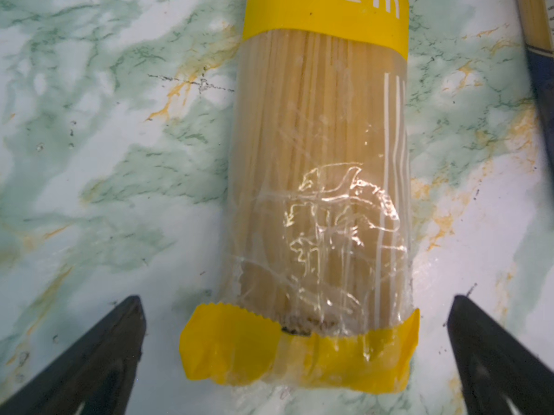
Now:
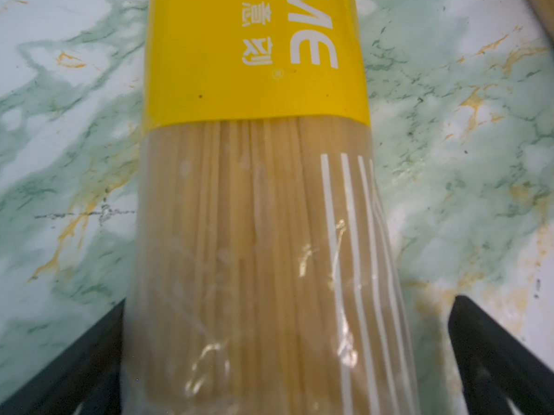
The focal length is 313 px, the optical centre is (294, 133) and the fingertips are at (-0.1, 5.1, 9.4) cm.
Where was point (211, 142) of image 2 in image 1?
[314, 47]
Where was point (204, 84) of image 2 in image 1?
[313, 5]
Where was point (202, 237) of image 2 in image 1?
[311, 106]
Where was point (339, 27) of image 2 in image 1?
out of view
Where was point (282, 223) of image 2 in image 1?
[357, 108]
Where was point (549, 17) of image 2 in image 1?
[528, 22]
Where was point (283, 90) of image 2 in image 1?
[366, 24]
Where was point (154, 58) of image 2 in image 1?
out of view
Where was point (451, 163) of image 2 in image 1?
[443, 107]
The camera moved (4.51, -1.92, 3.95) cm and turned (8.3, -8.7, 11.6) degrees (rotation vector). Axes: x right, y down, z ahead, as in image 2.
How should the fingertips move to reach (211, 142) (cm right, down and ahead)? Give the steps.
Same point in image 1: (314, 47)
Lens distortion: small
Corrected for the turn = (314, 47) rotated by (-8.3, 8.7, -11.6) degrees = (348, 86)
Parallax in x = 348 - 211 = 137 px
Pixels from centre = 348 - 294 = 54 px
Depth = (focal length × move right - pixels from centre × move ahead) / parallax = (313 × 4.51 - 54 × 3.95) / 137 = (1411.63 - 213.3) / 137 = 1198.33 / 137 = 8.7 cm
Right of the camera = (x - centre x) × depth / focal length = (211 - 294) × 8.7 / 313 = -2.3 cm
Down from the camera = (y - centre y) × depth / focal length = (142 - 133) × 8.7 / 313 = 0.3 cm
From the fingertips = (right, down, depth) - fingertips = (-2.3, 0.3, 8.7) - (-0.1, 5.1, 9.4) = (-2.2, -4.8, -0.7) cm
Is that point where the fingertips would close? no
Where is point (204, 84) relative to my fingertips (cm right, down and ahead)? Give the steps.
Same point in image 1: (313, 5)
Lens distortion: small
Corrected for the turn = (313, 5) rotated by (-8.3, 8.7, -11.6) degrees = (338, 48)
Parallax in x = 338 - 204 = 134 px
Pixels from centre = 338 - 294 = 44 px
Depth = (focal length × move right - pixels from centre × move ahead) / parallax = (313 × 4.51 - 44 × 3.95) / 134 = (1411.63 - 173.8) / 134 = 1237.83 / 134 = 9.2 cm
Right of the camera = (x - centre x) × depth / focal length = (204 - 294) × 9.2 / 313 = -2.6 cm
Down from the camera = (y - centre y) × depth / focal length = (84 - 133) × 9.2 / 313 = -1.4 cm
From the fingertips = (right, down, depth) - fingertips = (-2.6, -1.4, 9.2) - (-0.1, 5.1, 9.4) = (-2.5, -6.5, -0.2) cm
Is that point where the fingertips would close? no
